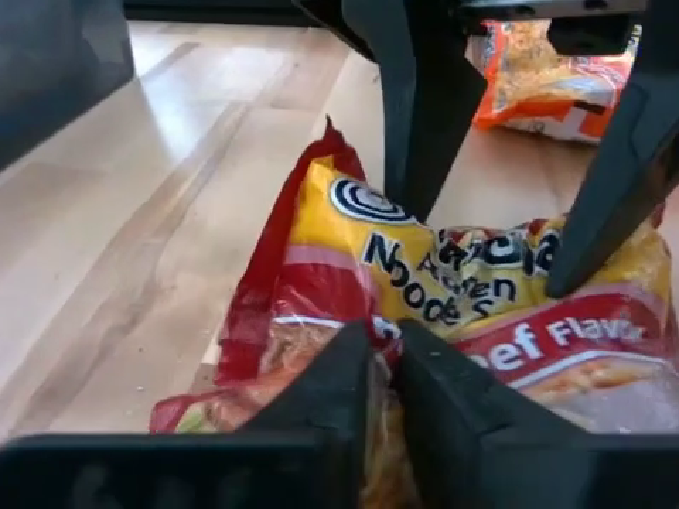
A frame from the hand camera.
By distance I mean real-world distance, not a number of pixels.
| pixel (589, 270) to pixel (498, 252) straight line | 22 mm |
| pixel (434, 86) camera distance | 146 mm |
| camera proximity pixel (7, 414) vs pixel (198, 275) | pixel (7, 414) |
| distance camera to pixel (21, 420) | 124 mm |
